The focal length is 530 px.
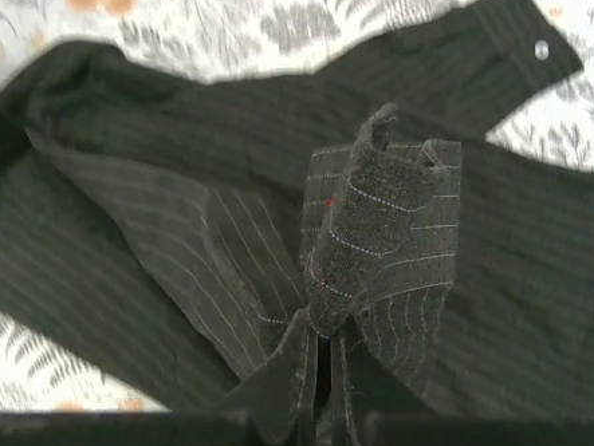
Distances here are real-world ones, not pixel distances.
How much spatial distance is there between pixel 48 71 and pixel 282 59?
202mm

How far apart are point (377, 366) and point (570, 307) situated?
0.347 metres

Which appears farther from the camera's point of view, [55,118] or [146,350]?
[55,118]

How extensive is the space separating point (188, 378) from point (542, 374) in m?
0.270

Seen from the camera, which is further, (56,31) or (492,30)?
(56,31)

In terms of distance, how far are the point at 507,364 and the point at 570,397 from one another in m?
0.050

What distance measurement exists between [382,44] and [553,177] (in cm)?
18.8

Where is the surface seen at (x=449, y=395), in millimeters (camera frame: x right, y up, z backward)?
(115, -130, -382)

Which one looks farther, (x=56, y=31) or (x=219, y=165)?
(x=56, y=31)

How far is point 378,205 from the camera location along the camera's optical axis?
0.108 metres

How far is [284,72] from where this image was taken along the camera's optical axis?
47.9cm

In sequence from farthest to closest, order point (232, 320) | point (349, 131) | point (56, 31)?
point (56, 31), point (349, 131), point (232, 320)

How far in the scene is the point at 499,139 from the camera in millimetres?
439

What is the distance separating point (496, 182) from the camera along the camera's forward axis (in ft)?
1.364

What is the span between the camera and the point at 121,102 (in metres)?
0.489

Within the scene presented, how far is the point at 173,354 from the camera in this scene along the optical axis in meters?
0.413

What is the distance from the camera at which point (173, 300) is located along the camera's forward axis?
42.1 cm

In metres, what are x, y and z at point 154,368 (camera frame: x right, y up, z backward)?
(-0.111, -0.114, -0.413)

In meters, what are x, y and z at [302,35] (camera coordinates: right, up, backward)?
(0.006, 0.172, -0.494)

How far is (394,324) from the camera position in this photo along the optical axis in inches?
6.22

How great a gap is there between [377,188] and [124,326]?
1.172 ft

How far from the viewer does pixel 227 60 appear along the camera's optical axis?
49.9cm

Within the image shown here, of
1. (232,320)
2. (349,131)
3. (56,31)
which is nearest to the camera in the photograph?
(232,320)
